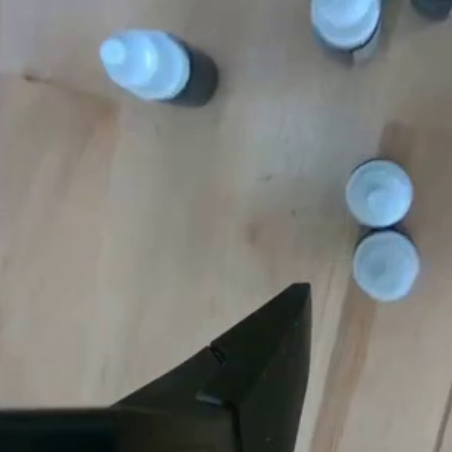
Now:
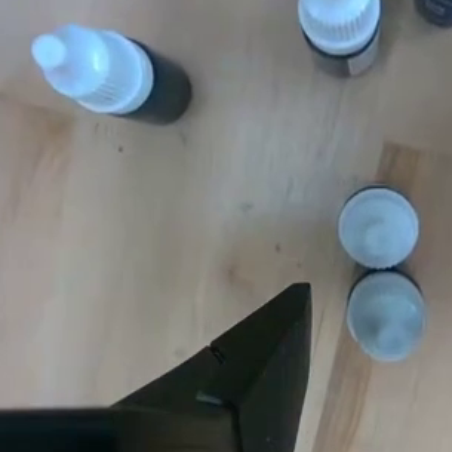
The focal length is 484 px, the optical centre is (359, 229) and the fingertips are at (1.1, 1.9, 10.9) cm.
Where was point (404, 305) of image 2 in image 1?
[400, 258]
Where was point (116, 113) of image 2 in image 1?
[159, 99]
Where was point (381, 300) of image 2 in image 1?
[381, 254]
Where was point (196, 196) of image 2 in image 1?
[223, 169]
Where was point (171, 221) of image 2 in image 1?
[201, 192]
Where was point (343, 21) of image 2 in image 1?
[349, 23]
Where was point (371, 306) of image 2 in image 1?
[373, 259]
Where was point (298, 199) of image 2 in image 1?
[311, 170]
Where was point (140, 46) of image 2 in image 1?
[180, 43]
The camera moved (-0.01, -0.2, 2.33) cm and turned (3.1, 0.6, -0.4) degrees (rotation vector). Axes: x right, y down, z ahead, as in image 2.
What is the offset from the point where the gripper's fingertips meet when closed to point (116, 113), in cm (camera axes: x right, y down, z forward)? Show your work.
In image 1: (159, 99)
Lens distortion: small
Corrected for the turn = (159, 99) rotated by (-3.1, -0.6, 0.4) degrees = (157, 125)
Parallax in x = 157 - 116 = 41 px
Pixels from centre = 157 - 359 = -202 px
Depth = (focal length × move right - pixels from centre × move ahead) / parallax = (484 × (-0.01) - (-202) × 2.33) / 41 = (-4.84 - (-470.66)) / 41 = 465.82 / 41 = 11.4 cm
Right of the camera = (x - centre x) × depth / focal length = (116 - 359) × 11.4 / 484 = -5.7 cm
Down from the camera = (y - centre y) × depth / focal length = (113 - 229) × 11.4 / 484 = -2.7 cm
From the fingertips = (right, down, depth) - fingertips = (-5.7, -2.7, 11.4) - (1.1, 1.9, 10.9) = (-6.8, -4.6, 0.5) cm
If I closed now, would that point be between the fingertips? no
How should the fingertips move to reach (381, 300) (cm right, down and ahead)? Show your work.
In image 1: (381, 254)
Lens distortion: small
Corrected for the turn = (381, 254) rotated by (-3.1, -0.6, 0.4) degrees = (376, 280)
Parallax in y = 280 - 300 = -20 px
Pixels from centre = 280 - 229 = 51 px
Depth = (focal length × move down - pixels from centre × move ahead) / parallax = (484 × (-0.2) - 51 × 2.33) / (-20) = (-96.8 - 118.83) / (-20) = -215.63 / (-20) = 10.8 cm
Right of the camera = (x - centre x) × depth / focal length = (381 - 359) × 10.8 / 484 = 0.5 cm
Down from the camera = (y - centre y) × depth / focal length = (300 - 229) × 10.8 / 484 = 1.6 cm
From the fingertips = (right, down, depth) - fingertips = (0.5, 1.6, 10.8) - (1.1, 1.9, 10.9) = (-0.6, -0.3, -0.1) cm
If I closed now, would that point be between the fingertips? yes
